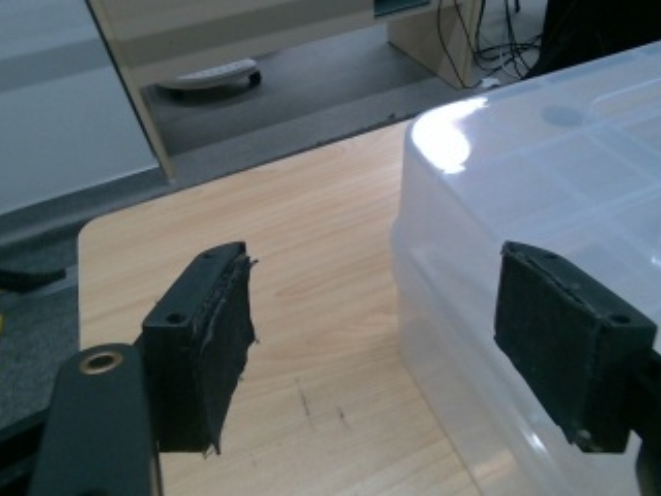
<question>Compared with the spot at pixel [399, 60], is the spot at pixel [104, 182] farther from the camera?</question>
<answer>no</answer>
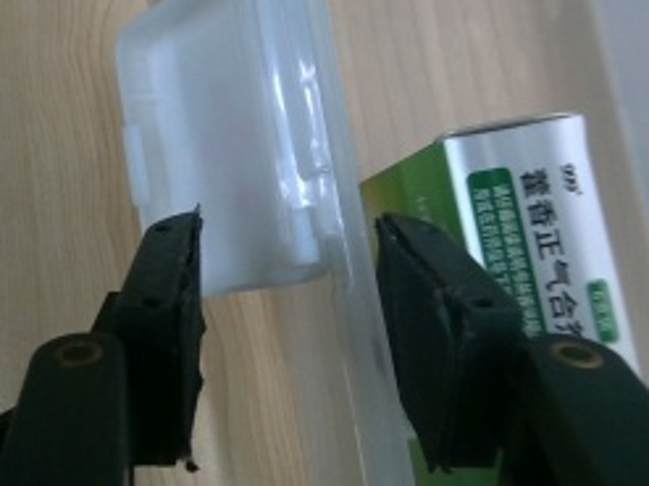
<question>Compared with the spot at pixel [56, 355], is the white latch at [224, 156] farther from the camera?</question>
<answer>yes</answer>
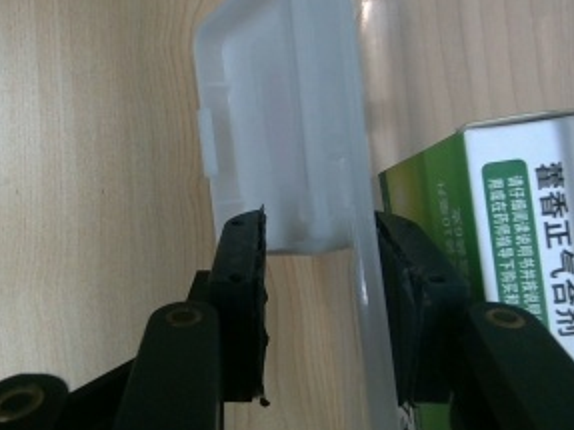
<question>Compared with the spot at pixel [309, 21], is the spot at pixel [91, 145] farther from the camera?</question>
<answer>yes</answer>
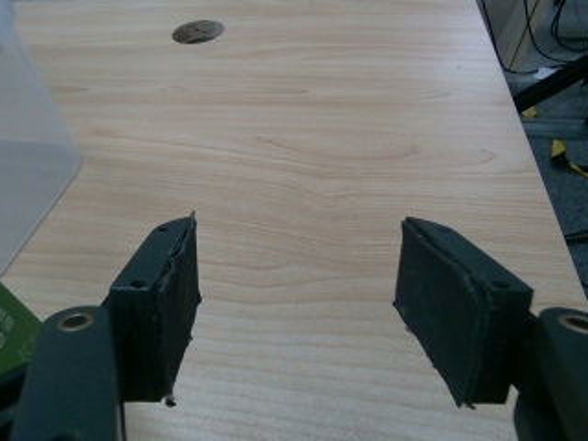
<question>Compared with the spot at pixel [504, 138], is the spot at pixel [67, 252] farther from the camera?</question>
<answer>no</answer>
